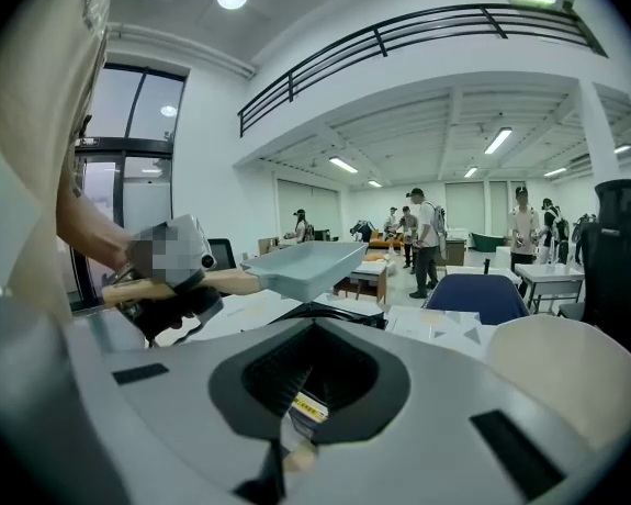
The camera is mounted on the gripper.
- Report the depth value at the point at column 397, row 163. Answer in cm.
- The depth is 392 cm.
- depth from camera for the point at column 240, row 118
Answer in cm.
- About 286 cm.
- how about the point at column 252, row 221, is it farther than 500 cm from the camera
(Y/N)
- N
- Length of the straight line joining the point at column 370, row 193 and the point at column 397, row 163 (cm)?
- Estimated: 182 cm.
